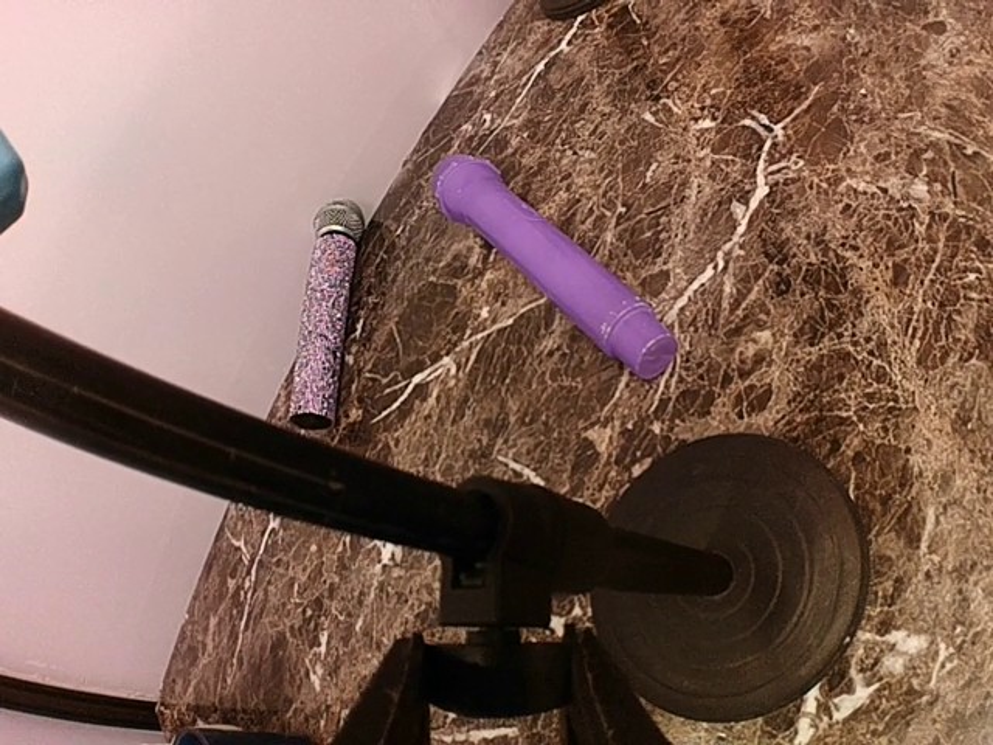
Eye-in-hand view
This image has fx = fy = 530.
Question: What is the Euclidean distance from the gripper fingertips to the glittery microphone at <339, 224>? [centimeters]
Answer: about 45.0 centimeters

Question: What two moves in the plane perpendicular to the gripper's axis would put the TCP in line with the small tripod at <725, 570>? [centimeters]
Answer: right 8.1 centimeters, down 4.2 centimeters

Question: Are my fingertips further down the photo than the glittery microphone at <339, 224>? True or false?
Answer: true

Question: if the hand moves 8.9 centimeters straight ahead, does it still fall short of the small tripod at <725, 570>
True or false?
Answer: false

